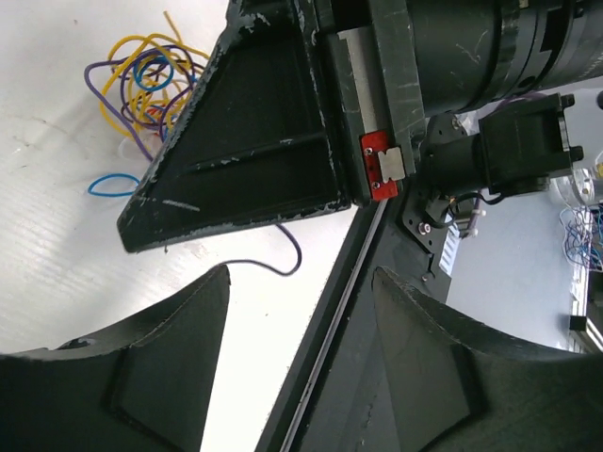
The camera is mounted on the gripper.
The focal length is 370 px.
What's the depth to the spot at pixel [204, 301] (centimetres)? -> 11.4
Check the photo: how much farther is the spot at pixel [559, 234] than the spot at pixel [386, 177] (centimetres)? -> 58.9
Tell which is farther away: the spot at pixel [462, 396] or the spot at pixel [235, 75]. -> spot at pixel [235, 75]
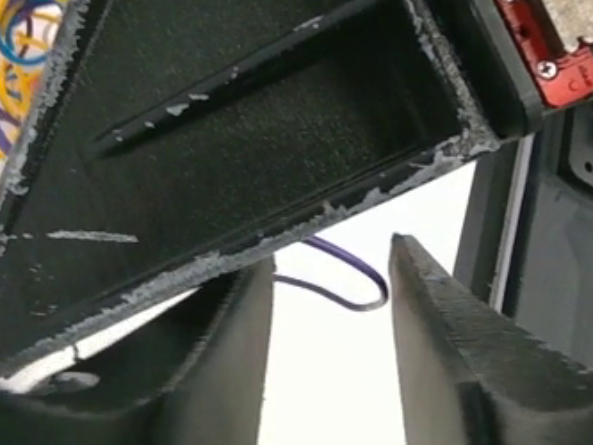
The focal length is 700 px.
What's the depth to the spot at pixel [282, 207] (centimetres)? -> 10.1
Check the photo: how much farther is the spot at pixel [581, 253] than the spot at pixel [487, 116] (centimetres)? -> 27.0
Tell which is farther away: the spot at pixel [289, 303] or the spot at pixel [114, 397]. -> spot at pixel [289, 303]
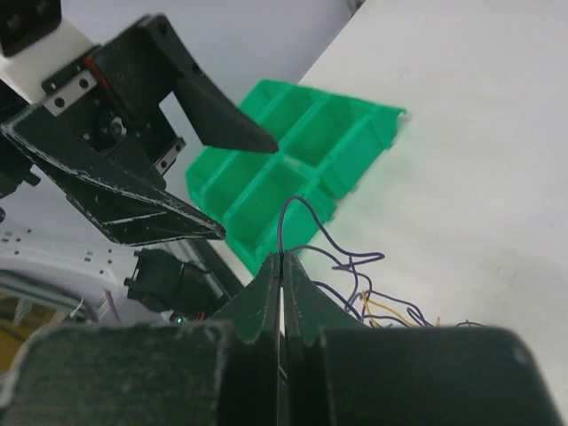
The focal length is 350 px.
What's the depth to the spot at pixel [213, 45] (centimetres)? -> 75.9
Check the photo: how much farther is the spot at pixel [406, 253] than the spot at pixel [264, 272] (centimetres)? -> 32.7
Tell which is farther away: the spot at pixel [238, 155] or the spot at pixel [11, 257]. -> spot at pixel [238, 155]
